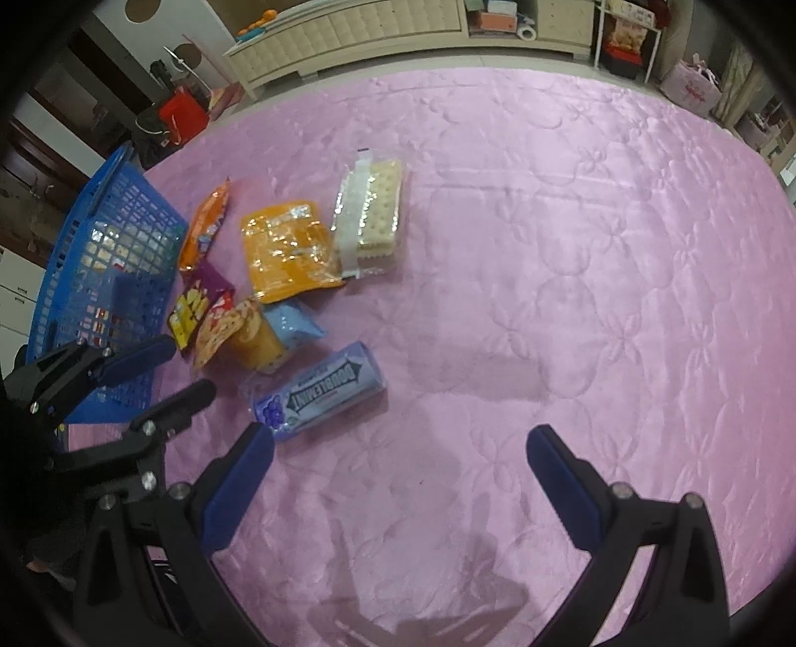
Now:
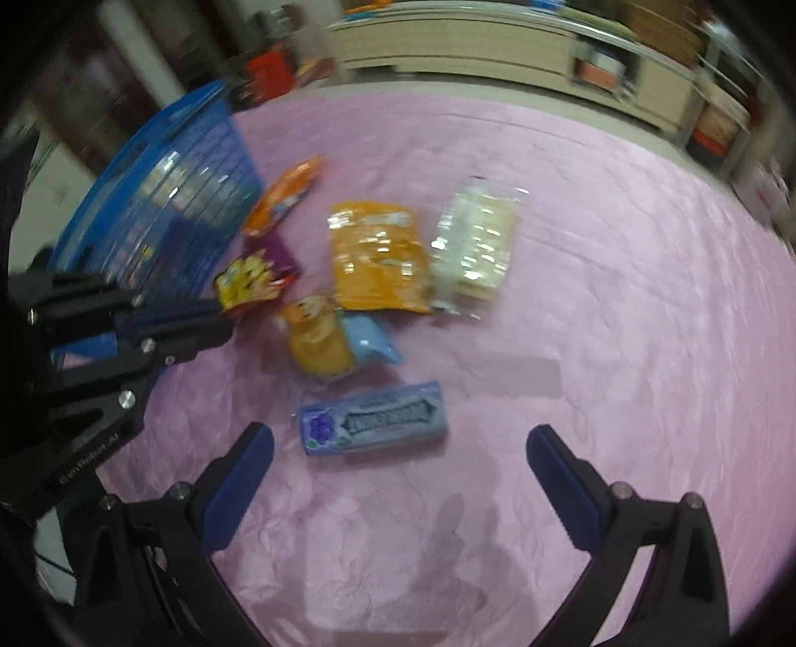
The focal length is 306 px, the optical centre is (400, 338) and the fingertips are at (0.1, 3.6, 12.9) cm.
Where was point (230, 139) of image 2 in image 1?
[145, 193]
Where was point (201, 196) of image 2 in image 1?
[135, 250]
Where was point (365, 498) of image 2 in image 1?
[333, 470]
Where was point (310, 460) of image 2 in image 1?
[278, 448]
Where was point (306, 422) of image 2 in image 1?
[259, 413]
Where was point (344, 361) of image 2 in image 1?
[275, 349]
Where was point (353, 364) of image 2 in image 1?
[284, 349]
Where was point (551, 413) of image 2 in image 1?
[485, 340]
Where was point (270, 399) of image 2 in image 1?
[234, 403]
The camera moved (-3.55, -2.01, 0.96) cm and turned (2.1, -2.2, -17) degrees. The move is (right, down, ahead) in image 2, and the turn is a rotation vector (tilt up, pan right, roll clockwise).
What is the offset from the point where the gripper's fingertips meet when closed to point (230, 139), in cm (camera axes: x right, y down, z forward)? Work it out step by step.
In image 1: (145, 193)
Lens distortion: too large to triangulate
Depth ≈ 18.6 cm
Right of the camera ≈ -14.2 cm
Down from the camera ≈ -16.7 cm
Offset = (right, down, depth) - fingertips = (-14.2, -16.7, 18.6) - (0.1, 3.6, 12.9) = (-14.3, -20.3, 5.7) cm
Between the fingers? no
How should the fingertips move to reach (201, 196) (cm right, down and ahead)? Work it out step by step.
In image 1: (135, 250)
Lens distortion: too large to triangulate
Depth ≈ 18.6 cm
Right of the camera ≈ -15.8 cm
Down from the camera ≈ -11.3 cm
Offset = (right, down, depth) - fingertips = (-15.8, -11.3, 18.6) - (0.1, 3.6, 12.9) = (-15.9, -14.9, 5.7) cm
Between the fingers? no
